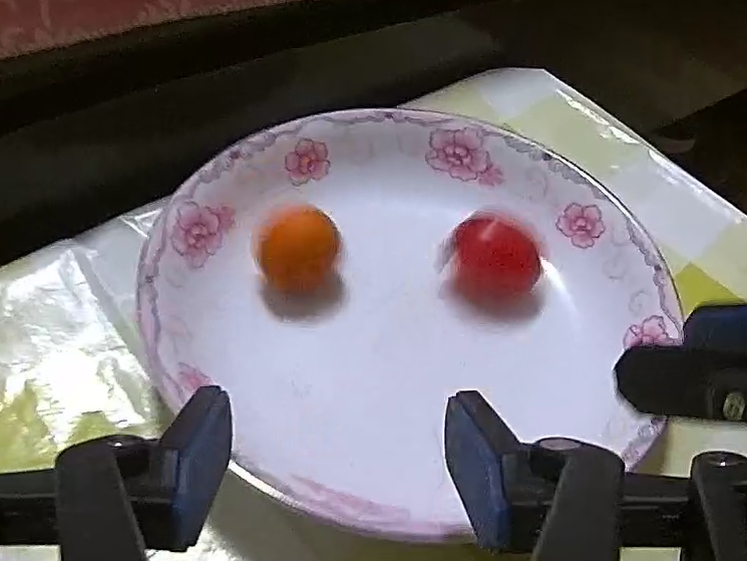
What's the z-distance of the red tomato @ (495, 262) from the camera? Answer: Roughly 26.5 centimetres.
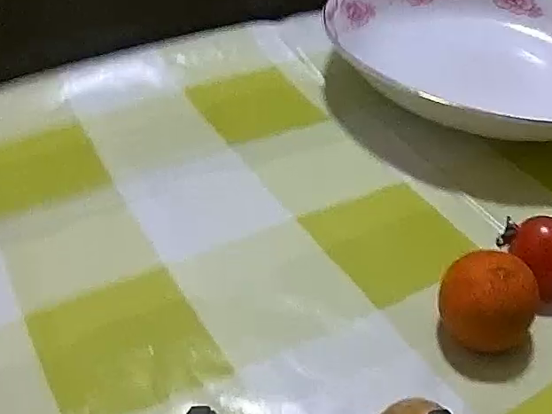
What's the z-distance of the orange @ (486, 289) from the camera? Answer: Roughly 20.7 centimetres.
